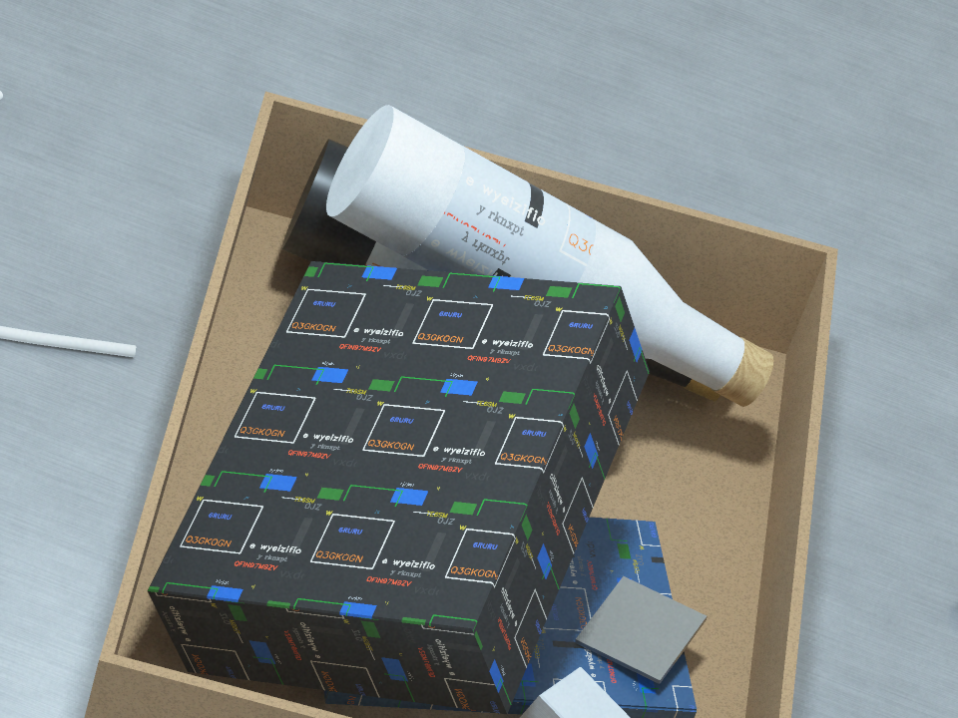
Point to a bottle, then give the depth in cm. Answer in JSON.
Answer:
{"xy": [522, 238], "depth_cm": 178.6}

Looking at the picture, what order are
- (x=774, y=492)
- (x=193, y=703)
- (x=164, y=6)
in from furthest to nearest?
(x=164, y=6)
(x=774, y=492)
(x=193, y=703)

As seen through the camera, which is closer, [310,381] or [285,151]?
[310,381]

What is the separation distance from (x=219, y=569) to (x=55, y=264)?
27.9cm

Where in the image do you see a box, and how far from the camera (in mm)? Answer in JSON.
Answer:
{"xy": [403, 485], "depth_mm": 1662}

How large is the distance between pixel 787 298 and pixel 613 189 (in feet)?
0.357

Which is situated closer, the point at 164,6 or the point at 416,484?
the point at 416,484

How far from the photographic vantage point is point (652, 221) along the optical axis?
75.15 inches

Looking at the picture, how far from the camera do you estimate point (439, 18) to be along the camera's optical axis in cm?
209.5

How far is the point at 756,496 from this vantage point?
1.872 meters

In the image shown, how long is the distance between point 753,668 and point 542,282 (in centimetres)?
21.3

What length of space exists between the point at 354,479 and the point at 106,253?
277 millimetres

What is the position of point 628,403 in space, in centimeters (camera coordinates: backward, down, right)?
(-173.3, 2.0, 6.8)

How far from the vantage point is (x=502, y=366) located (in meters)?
1.696

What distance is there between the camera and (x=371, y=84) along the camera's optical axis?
2039mm

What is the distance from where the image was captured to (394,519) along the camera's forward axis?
5.411ft

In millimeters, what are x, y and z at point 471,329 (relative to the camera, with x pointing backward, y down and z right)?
(-1718, -13, -3)

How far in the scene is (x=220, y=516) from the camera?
5.506 feet

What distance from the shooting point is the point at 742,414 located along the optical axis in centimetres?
191.3
